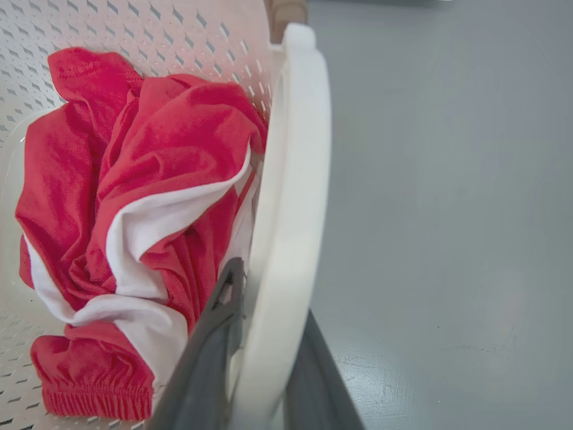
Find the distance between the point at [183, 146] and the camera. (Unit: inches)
Approx. 4.4 inches

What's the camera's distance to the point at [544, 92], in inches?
Approx. 8.1 inches

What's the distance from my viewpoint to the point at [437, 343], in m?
Approx. 0.194 metres

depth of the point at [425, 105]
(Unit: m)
Approx. 0.214 metres

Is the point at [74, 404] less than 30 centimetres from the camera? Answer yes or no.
Yes

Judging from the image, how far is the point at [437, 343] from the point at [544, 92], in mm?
Approx. 179 millimetres

